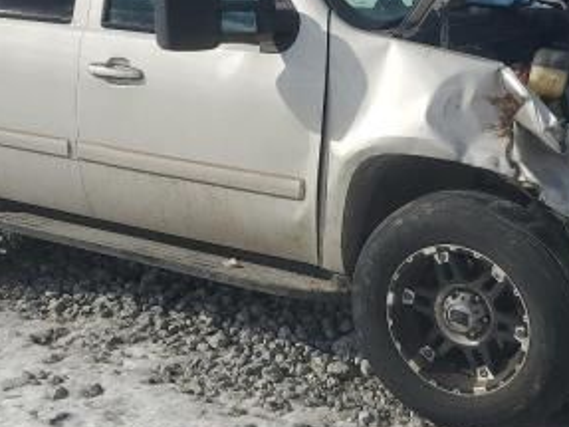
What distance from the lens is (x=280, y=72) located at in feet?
12.6

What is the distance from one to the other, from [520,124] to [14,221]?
2.62 metres

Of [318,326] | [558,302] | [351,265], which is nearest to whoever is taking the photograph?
[558,302]

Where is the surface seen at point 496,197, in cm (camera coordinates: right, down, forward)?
(72, -5, 346)

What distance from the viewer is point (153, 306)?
16.0 ft

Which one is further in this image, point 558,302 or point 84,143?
point 84,143

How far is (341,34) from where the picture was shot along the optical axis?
12.3 feet

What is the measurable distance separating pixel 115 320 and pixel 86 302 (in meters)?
0.28

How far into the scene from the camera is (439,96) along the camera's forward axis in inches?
137

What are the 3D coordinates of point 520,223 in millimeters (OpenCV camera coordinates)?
(773, 32, 3353)

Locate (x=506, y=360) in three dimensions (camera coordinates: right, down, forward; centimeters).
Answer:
(76, 50, 354)

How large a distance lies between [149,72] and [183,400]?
4.33ft

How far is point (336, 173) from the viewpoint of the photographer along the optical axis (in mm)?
3769

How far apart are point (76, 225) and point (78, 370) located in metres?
0.84

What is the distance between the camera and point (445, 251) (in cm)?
353

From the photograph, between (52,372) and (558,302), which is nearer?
(558,302)

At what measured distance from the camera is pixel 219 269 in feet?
13.6

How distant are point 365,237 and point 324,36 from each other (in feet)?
2.54

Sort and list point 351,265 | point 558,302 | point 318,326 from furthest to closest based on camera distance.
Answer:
point 318,326 > point 351,265 > point 558,302

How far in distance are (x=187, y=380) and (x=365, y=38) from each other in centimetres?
152

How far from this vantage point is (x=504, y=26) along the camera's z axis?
161 inches

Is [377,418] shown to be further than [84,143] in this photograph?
No

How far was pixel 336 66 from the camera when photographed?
374 cm
